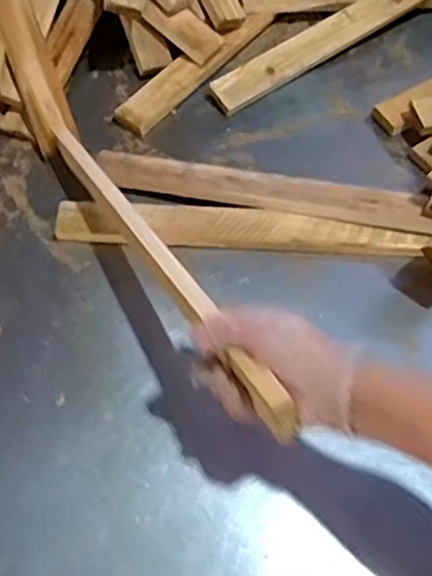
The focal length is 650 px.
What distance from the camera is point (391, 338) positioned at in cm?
72.4

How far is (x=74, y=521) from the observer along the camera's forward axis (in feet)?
2.02

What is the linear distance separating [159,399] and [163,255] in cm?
16.1

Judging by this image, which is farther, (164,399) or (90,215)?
(90,215)

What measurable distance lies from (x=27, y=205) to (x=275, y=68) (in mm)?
399

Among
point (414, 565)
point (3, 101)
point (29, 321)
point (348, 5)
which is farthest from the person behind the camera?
point (348, 5)

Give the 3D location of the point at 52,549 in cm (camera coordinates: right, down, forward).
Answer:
(-14.9, 23.7, 60.4)

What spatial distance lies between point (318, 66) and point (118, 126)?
31.3 centimetres

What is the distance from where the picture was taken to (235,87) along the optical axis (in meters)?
0.90

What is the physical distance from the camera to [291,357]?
492mm

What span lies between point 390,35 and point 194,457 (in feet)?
2.38

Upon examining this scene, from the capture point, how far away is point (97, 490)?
24.91 inches

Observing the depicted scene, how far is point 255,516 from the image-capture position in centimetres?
61.3

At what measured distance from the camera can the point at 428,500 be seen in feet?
2.02

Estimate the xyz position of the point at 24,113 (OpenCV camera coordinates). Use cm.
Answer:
(-25.7, -23.4, 85.9)

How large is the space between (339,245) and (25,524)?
44.8 centimetres

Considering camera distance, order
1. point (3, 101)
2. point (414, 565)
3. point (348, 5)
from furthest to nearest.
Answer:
point (348, 5) → point (3, 101) → point (414, 565)

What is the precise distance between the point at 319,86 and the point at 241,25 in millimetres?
153

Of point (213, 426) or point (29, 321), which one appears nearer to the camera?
point (213, 426)

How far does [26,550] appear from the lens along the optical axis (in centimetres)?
60.3

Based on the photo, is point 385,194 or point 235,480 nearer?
point 235,480

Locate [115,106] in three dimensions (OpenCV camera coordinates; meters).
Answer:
(-0.140, -0.253, 0.894)

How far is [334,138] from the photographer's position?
2.897 feet
